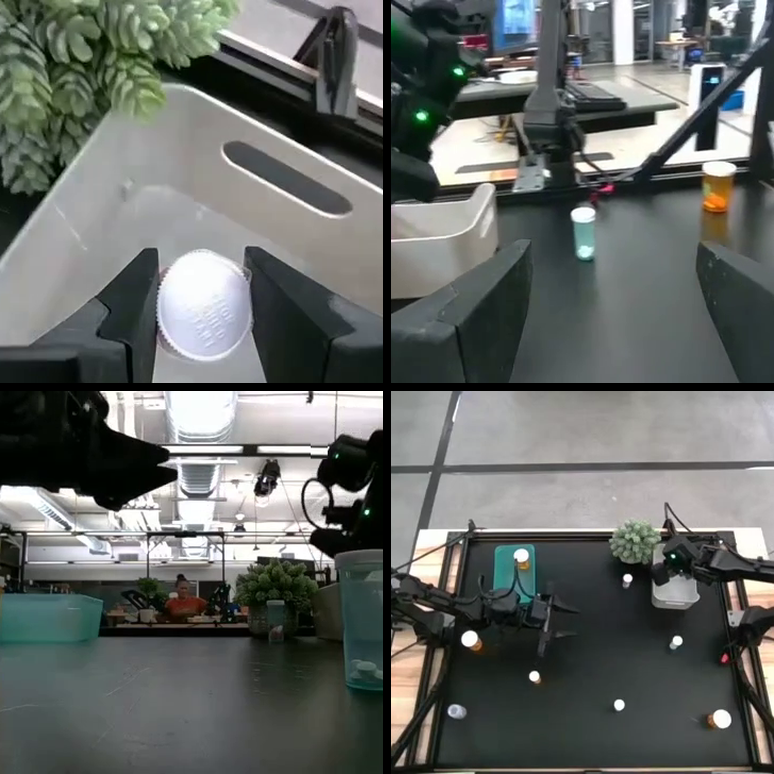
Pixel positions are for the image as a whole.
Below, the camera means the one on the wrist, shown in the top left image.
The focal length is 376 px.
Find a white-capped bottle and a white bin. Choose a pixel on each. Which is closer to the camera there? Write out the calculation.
White-capped bottle: at (203, 304), depth: about 9.2 cm
White bin: at (359, 248), depth: about 15.3 cm
Comparison: 9.2 < 15.3
Answer: white-capped bottle
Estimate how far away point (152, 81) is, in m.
0.119
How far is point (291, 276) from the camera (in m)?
0.086
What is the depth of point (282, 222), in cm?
17.5
